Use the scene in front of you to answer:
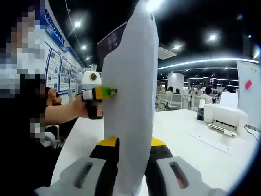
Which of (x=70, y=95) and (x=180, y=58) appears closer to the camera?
(x=70, y=95)

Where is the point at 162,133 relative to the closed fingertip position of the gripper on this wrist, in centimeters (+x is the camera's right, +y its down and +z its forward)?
(15.3, 11.7, 26.7)

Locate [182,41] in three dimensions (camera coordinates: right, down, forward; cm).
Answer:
(176.9, -197.7, 203.9)

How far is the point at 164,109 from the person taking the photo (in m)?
3.580

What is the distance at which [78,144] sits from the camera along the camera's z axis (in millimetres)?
246

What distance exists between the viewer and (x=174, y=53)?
2.793 m

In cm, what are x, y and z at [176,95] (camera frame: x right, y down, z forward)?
(160.6, -10.8, 275.7)

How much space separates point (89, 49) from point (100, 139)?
4.216 meters

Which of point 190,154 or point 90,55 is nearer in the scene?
point 190,154

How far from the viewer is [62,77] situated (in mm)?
2103

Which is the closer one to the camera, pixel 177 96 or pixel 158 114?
pixel 158 114

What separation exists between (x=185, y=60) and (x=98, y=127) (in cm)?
458.3

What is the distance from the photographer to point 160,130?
41.6 cm

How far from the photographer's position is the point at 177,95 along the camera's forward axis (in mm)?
2739

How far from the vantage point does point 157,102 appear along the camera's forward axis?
4389 mm

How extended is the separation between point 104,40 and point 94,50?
329.5 cm

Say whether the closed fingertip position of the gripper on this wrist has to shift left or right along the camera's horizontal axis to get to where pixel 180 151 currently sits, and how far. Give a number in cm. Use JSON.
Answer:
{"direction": "right", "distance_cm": 17.2}

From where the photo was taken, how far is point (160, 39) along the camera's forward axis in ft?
7.369

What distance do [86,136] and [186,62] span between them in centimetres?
483.6

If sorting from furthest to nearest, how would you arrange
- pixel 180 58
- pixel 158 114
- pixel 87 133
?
pixel 180 58
pixel 158 114
pixel 87 133

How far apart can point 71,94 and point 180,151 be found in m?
2.912

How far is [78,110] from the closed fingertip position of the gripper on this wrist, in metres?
0.215

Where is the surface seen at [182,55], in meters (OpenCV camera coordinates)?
(2.313, -1.930, 2.940)

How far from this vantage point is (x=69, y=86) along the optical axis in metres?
2.822

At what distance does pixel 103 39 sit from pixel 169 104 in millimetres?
2903

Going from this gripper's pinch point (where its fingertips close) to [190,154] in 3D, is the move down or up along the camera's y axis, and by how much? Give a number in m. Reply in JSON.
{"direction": "down", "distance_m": 0.143}

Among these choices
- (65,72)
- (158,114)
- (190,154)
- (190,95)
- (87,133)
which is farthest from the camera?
(190,95)
